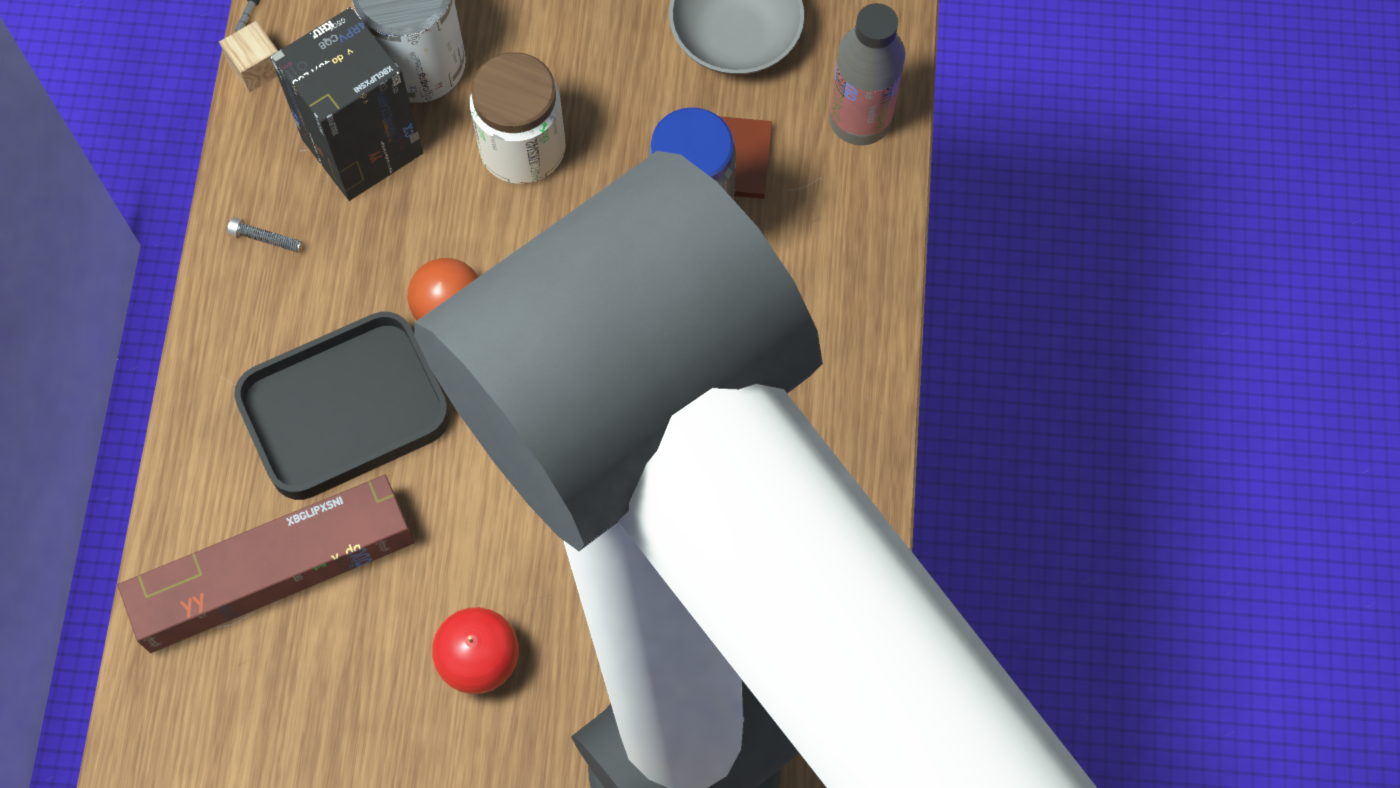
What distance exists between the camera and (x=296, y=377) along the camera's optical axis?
4.779 feet

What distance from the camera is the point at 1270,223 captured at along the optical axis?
2254 mm

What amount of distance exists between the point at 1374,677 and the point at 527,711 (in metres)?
1.09

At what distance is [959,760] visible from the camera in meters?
0.67

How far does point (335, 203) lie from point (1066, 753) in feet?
3.13

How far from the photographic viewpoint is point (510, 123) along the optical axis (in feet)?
4.69

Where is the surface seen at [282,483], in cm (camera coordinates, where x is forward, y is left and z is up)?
(141.0, 30.1, -6.5)

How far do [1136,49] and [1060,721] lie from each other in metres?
0.82

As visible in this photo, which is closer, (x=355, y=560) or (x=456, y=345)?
(x=456, y=345)

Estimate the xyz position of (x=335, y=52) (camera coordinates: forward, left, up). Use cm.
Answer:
(141.1, 26.3, 24.6)

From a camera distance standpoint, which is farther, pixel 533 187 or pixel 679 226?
pixel 533 187

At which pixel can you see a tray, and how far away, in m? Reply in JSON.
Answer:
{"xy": [341, 405], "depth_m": 1.449}

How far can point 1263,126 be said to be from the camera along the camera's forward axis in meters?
2.30

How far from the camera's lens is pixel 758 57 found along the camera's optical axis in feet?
5.10

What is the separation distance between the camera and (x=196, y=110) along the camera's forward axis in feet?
7.52

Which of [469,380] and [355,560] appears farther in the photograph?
[355,560]

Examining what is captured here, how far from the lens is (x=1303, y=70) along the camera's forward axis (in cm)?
232.5

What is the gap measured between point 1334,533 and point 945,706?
62.00 inches

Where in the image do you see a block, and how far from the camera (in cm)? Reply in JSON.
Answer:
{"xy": [250, 55], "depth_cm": 151.8}
